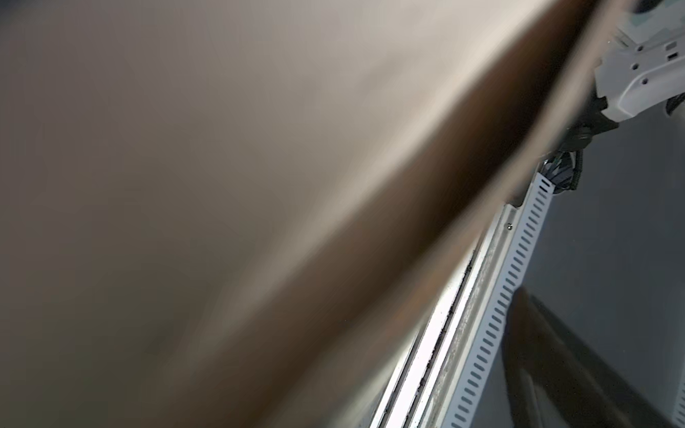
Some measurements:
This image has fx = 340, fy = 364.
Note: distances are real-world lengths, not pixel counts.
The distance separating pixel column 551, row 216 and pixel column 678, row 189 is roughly thirteen inches.
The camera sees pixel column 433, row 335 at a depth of eighteen inches.
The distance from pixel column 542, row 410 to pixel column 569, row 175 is twenty-one inches.
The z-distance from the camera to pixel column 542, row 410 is three inches.
